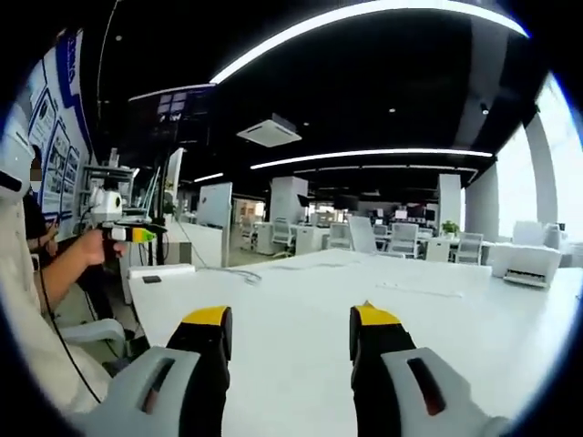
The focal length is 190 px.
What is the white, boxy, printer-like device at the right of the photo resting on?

It is resting on the large white table.

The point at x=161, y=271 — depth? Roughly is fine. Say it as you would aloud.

forty-six centimetres

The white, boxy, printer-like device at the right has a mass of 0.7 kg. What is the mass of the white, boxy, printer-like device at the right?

The white, boxy, printer-like device has a mass of 0.7 kg.

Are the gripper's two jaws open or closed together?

The gripper's jaws are open, with a wide gap between them.

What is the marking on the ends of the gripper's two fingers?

Yellow tips

